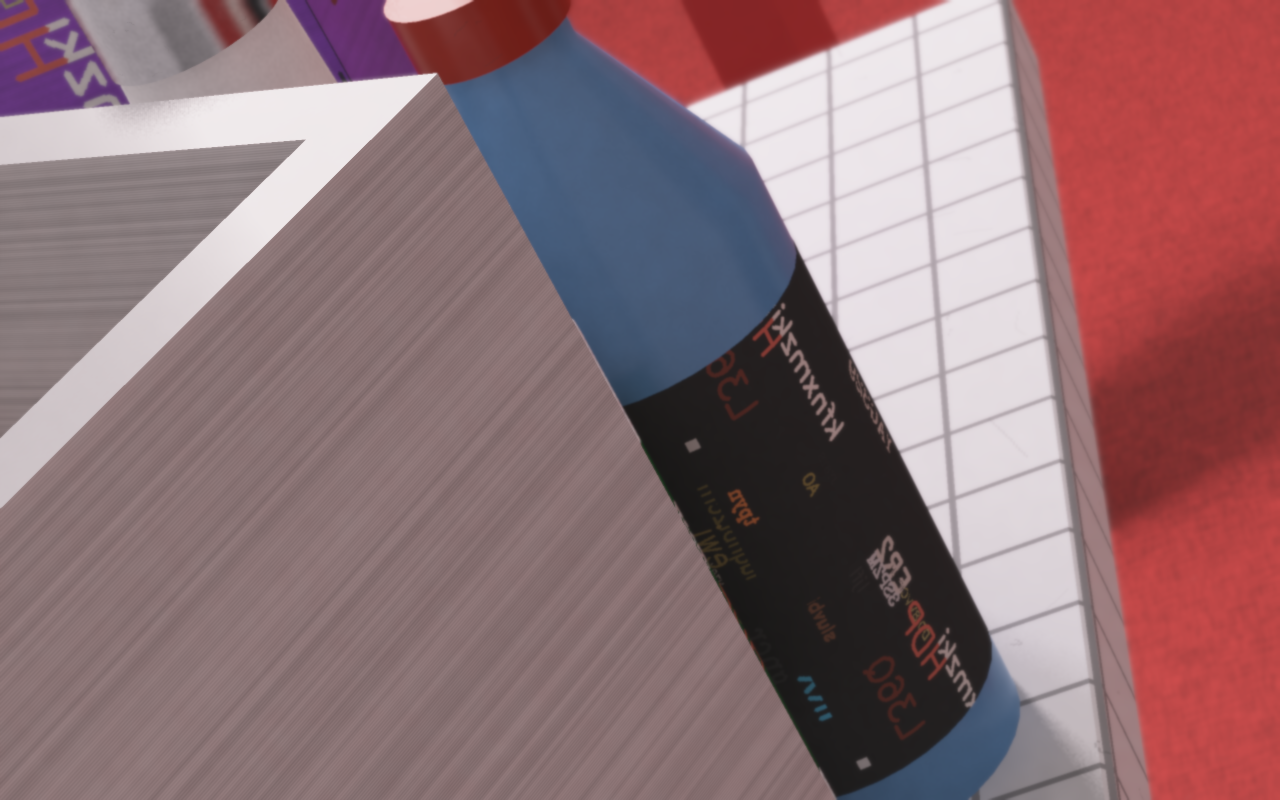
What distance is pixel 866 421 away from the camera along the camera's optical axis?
1.919ft

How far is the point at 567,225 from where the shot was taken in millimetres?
547

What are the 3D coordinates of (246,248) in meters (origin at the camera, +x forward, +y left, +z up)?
(0.394, 0.049, 0.019)

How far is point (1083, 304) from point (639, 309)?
5.897 feet

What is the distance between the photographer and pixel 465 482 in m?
0.42

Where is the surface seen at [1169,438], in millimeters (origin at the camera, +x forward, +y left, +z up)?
(2124, -355, -26)

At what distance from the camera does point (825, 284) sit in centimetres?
80.3

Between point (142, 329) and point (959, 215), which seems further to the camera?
point (959, 215)

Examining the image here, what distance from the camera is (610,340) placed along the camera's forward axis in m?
0.55

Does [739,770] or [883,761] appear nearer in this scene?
[739,770]

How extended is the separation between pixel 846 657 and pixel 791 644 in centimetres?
1.1

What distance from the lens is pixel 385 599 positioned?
1.334ft

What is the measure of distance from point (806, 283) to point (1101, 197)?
1891 millimetres

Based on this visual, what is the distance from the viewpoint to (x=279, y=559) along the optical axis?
0.39 m

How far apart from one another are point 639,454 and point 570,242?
0.11m

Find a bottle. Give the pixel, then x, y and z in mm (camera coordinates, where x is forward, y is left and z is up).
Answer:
(735, 395), at (560, -17, 1)

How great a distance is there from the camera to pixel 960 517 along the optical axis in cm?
68.9

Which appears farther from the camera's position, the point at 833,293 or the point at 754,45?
the point at 754,45
